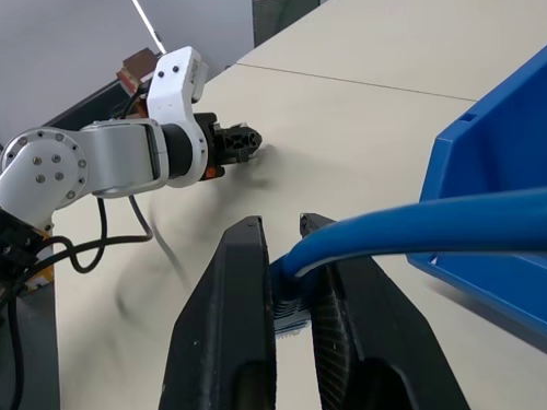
Query: The spot at pixel (128, 287): less than 26cm from camera? Answer yes or no.
Result: no
Query: Roughly how much farther back than the spot at pixel (121, 373) is the spot at pixel (186, 139)? Round it.
Result: about 5cm
Query: At what distance from the camera does the spot at pixel (86, 143) appear? Round it.
Result: about 29cm
Query: Find the distance between the spot at pixel (496, 265) and the camera. Round it.
Result: about 18cm
Query: camera to the spot at pixel (74, 168) distance pls
Round it.
Result: about 28cm
Query: Please give distance of the spot at pixel (186, 139) from the spot at pixel (128, 287). Round it.
Result: about 14cm
